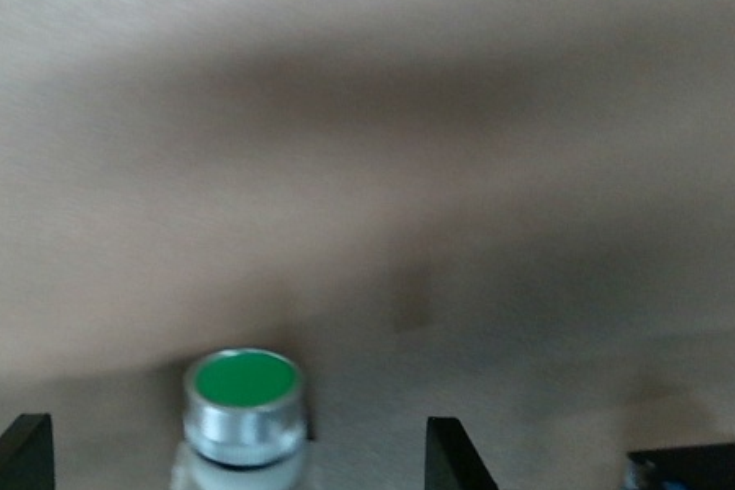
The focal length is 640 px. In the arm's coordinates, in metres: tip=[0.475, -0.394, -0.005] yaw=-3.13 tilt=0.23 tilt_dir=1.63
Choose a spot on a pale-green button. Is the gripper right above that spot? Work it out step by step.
Pale-green button: pixel (240, 453)
Going straight down, the gripper lands at: (241, 430)
Gap right in the picture ≈ 0.001 m
Gap up in the picture ≈ 0.009 m (as if seen from straight overhead; perspective puts the point's pixel below the landing spot)
Picture right, in the arm's axes = (cos(yaw), sin(yaw)) = (cos(-3.13), sin(-3.13)) = (-1.000, -0.012)
Picture up, in the arm's axes = (-sin(yaw), cos(yaw)) = (0.012, -1.000)
Move = gap right * picture right + gap up * picture up = 0.001 * (-1.000, -0.012) + 0.009 * (0.012, -1.000) = (-0.001, -0.009) m
Target = tip + move = (0.475, -0.394) + (-0.001, -0.009) = (0.474, -0.403) m
Length of the move = sqrt((-0.001)^2 + (-0.009)^2) = 0.009 m
Lined up (within 0.02 m)? 0.009 < 0.02, so yes
